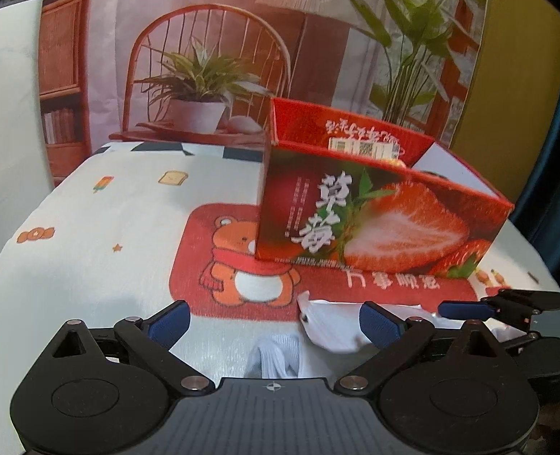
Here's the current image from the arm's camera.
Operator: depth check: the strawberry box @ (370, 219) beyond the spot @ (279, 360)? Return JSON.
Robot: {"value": true}
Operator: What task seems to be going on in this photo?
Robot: handling soft white items on a table
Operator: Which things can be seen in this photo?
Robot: box, soft white items, table, chair, plants, black gripper
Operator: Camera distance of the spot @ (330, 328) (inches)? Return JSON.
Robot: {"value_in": 8.2}
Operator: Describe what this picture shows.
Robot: Black gripper fingers reach over a table with a red, white and orange pattern, where soft white items lie near a red box printed with strawberries, with a wooden chair and green plants behind.
